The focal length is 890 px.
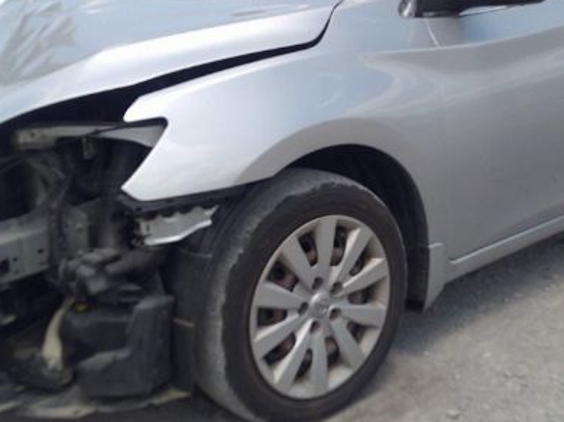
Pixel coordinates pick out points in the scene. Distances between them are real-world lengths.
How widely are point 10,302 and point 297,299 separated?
790 mm

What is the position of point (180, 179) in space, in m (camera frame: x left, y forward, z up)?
(0.26, 2.31, 0.08)

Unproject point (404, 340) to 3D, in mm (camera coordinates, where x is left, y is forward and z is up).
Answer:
(-446, 3272, -469)

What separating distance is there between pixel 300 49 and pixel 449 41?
1.92ft

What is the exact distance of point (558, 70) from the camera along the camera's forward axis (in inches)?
127

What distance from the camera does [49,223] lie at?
7.93ft

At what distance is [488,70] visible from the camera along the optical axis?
9.86 feet

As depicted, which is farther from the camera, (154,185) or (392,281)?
(392,281)

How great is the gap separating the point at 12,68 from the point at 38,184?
34 cm

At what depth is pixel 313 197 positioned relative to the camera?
2549mm

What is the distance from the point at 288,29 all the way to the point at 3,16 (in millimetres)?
972

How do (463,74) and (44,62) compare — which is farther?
(463,74)

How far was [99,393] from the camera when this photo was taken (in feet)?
7.83

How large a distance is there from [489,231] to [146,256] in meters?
1.34

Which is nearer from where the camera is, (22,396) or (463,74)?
(22,396)

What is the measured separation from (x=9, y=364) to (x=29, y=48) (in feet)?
2.96

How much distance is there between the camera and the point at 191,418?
2819 millimetres

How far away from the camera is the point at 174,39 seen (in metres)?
2.49

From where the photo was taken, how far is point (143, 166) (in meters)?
2.30

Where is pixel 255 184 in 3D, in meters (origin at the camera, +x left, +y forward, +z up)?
(0.07, 2.49, 0.08)

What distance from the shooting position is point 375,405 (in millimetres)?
2847
